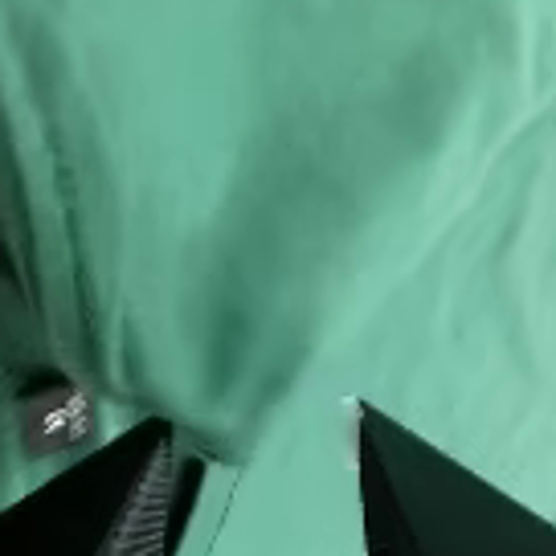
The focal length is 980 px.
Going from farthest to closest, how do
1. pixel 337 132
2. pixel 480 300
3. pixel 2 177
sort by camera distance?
pixel 480 300, pixel 337 132, pixel 2 177

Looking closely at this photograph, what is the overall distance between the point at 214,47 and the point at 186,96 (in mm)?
13

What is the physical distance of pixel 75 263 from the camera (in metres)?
0.198

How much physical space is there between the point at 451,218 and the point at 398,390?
6.0 cm

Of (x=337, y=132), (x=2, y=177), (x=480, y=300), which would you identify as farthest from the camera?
(x=480, y=300)

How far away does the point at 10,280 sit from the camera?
0.612ft

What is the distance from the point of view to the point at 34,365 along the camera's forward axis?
0.641 ft

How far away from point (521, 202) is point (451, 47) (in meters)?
0.091

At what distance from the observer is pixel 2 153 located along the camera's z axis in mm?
177

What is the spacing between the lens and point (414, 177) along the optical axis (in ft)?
0.934

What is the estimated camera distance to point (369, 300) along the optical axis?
11.53 inches

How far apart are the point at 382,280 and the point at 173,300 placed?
9.0 cm

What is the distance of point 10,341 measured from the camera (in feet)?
0.620

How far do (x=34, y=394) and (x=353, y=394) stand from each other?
0.133 metres

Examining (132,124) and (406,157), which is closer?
(132,124)

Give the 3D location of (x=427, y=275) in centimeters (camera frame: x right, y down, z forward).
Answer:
(4.8, -0.1, 31.8)

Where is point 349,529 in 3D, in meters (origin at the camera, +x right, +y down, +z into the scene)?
(0.024, 0.086, 0.334)

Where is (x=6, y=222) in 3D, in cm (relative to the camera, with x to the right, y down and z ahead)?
(-5.1, -1.0, 18.2)

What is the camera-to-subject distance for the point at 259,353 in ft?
0.840

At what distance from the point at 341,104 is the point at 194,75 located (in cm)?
5.4

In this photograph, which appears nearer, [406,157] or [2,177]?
[2,177]

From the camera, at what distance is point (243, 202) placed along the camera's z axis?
233 mm

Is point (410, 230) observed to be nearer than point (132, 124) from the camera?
No
